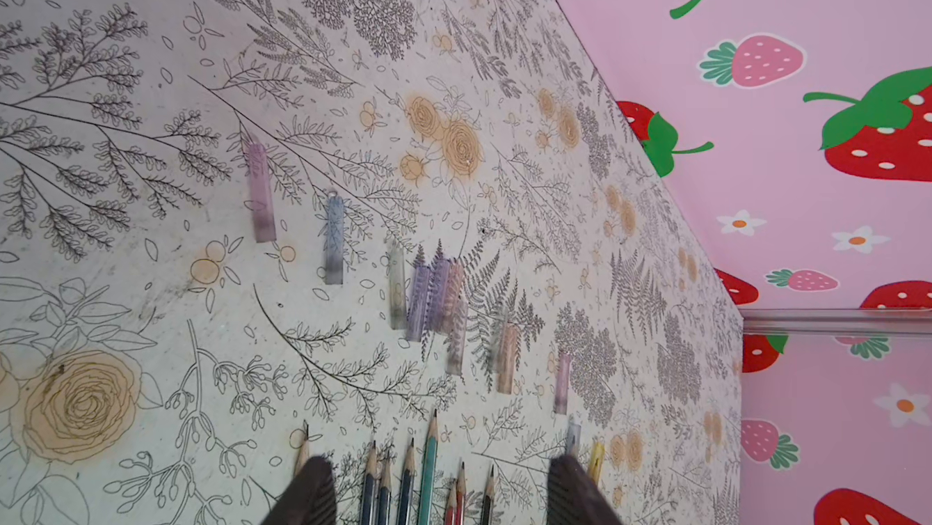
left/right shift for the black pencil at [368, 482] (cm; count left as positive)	4
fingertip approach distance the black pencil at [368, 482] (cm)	10
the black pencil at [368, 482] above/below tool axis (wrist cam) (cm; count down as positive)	16
